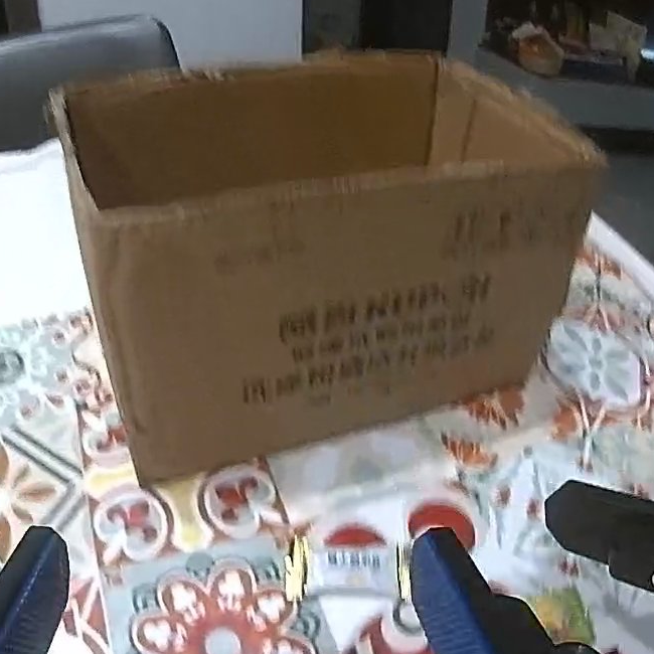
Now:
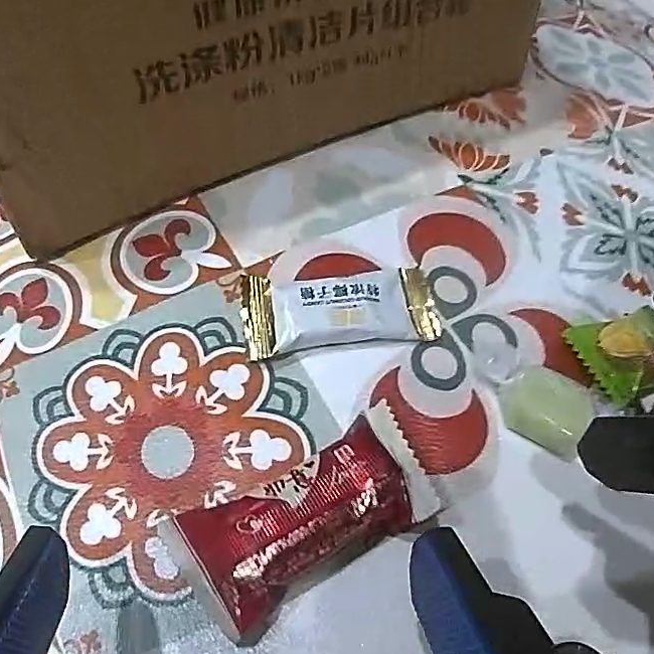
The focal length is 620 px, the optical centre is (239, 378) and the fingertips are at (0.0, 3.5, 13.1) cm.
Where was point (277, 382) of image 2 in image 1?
[302, 614]
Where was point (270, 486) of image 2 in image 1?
out of view
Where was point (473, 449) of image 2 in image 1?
out of view
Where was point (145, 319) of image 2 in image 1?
[219, 551]
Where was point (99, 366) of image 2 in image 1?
[182, 579]
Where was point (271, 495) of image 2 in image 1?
out of view
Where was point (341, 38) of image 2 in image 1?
[390, 367]
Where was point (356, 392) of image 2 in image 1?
[352, 629]
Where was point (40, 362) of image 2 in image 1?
[140, 567]
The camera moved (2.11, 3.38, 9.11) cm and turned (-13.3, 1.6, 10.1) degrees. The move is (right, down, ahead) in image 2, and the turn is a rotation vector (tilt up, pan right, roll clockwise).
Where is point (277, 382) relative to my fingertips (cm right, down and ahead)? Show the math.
In image 1: (302, 614)
Lens distortion: too large to triangulate
Depth by eye ~ 17.9 cm
Right of the camera = (x - centre x) * depth / focal length = (277 - 239) * 17.9 / 620 = 1.1 cm
Down from the camera = (y - centre y) * depth / focal length = (382 - 378) * 17.9 / 620 = 0.1 cm
From the fingertips = (right, down, depth) - fingertips = (1.1, 0.1, 17.9) - (0.0, 3.5, 13.1) = (1.1, -3.4, 4.8) cm
Between the fingers? no
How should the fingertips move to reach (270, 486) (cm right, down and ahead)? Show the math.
In image 1: out of view, so can't triangulate
Depth by eye ~ 14.3 cm
Right of the camera = (x - centre x) * depth / focal length = (270 - 239) * 14.3 / 620 = 0.7 cm
Down from the camera = (y - centre y) * depth / focal length = (486 - 378) * 14.3 / 620 = 2.5 cm
From the fingertips = (right, down, depth) - fingertips = (0.7, 2.5, 14.3) - (0.0, 3.5, 13.1) = (0.7, -1.0, 1.2) cm
Between the fingers? maybe
